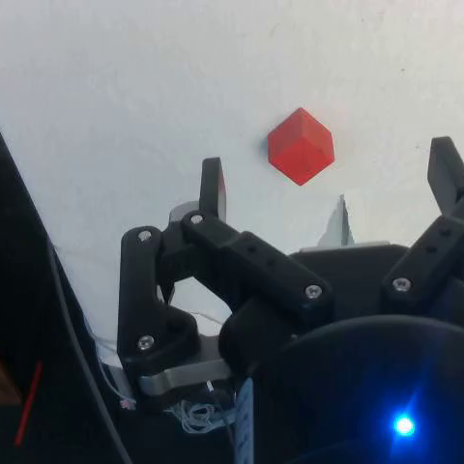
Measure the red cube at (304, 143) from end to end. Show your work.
Real size: about 6.9 cm
Edge pixels: (277, 168), (324, 126)
Apparent size = sqrt((324 - 277)^2 + (168 - 126)^2) = 63 px
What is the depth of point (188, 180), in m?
0.69
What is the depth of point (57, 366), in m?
1.18
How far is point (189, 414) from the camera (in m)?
1.04
